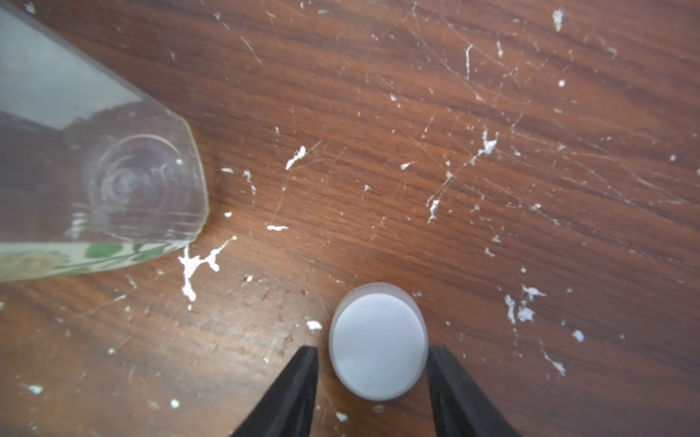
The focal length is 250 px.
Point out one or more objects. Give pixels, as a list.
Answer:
- loose white bottle cap (379, 340)

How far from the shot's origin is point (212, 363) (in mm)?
109

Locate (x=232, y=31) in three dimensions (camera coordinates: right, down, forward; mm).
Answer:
(-68, -93, 128)

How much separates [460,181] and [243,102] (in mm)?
114

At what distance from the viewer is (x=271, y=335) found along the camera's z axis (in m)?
0.110

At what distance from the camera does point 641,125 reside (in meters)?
0.123

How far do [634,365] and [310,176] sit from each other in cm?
16.7

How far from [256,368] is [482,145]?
0.473ft

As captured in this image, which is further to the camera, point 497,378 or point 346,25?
point 346,25

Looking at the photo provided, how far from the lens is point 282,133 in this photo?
122mm

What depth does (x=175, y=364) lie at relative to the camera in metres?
0.109

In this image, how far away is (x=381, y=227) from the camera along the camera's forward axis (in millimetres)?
116

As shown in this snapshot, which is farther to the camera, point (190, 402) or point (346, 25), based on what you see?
point (346, 25)

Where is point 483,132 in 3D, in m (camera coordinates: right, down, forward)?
(0.060, -0.041, 0.122)

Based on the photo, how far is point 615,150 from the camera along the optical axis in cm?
12.1

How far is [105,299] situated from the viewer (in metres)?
0.113

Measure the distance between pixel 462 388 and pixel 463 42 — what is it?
0.146 m
